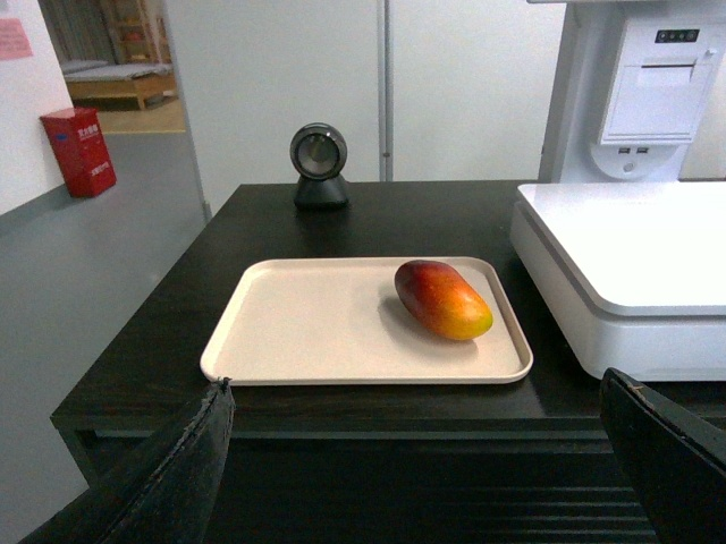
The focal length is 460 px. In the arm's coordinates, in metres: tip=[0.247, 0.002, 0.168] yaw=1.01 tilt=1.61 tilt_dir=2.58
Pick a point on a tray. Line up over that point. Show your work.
Tray: at (306, 322)
Going straight down, the gripper lands: below the image
Error right in the image ≈ -0.077 m
Error up in the image ≈ 0.325 m
Image right, in the arm's axes = (cos(yaw), sin(yaw)) = (cos(1.01), sin(1.01)) = (0.532, 0.847)
Image up, in the arm's axes = (-sin(yaw), cos(yaw)) = (-0.847, 0.532)
Move = error right × image right + error up × image up = -0.077 × (0.532, 0.847) + 0.325 × (-0.847, 0.532) = (-0.316, 0.108) m
Target = tip + move = (0.247, 0.002) + (-0.316, 0.108) = (-0.069, 0.110) m
Length of the move = √((-0.316)² + 0.108²) = 0.334 m
Lined up already (within 0.02 m)? 0.334 ≥ 0.02, so no
